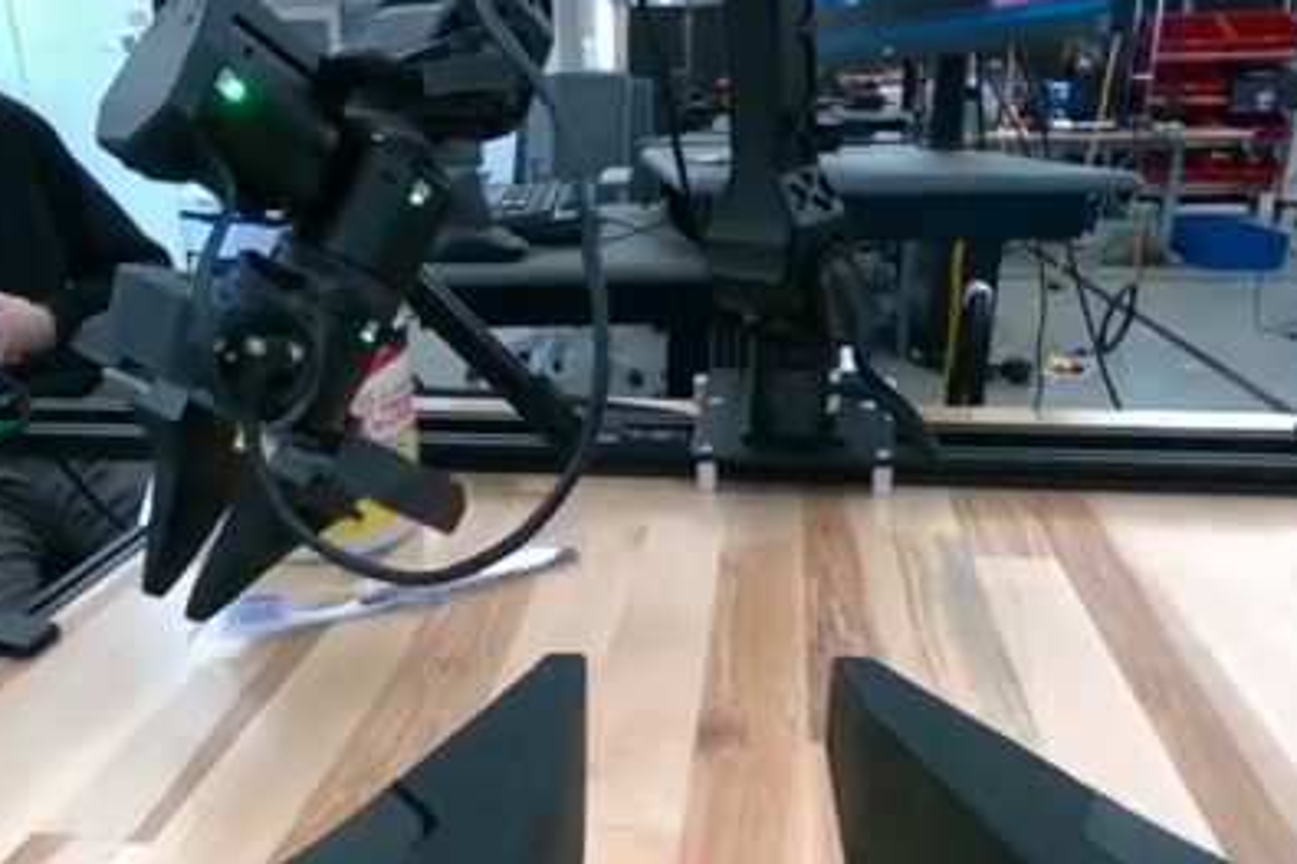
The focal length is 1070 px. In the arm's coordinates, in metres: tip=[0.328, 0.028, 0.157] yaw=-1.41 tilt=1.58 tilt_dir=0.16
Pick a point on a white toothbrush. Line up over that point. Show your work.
White toothbrush: pixel (392, 589)
Spot straight below the gripper: below the image
Offset right in the image ≈ -0.124 m
Offset up in the image ≈ 0.390 m
Image right, in the arm's axes = (cos(yaw), sin(yaw)) = (cos(-1.41), sin(-1.41)) = (0.160, -0.987)
Image up, in the arm's axes = (-sin(yaw), cos(yaw)) = (0.987, 0.160)
Move = offset right * image right + offset up * image up = -0.124 * (0.160, -0.987) + 0.390 * (0.987, 0.160) = (0.365, 0.185) m
New position = tip + move = (0.328, 0.028) + (0.365, 0.185) = (0.693, 0.213) m
Distance to move = sqrt(0.365^2 + 0.185^2) = 0.409 m
Lined up to begin with (within 0.02 m)? 0.409 >= 0.02, so no
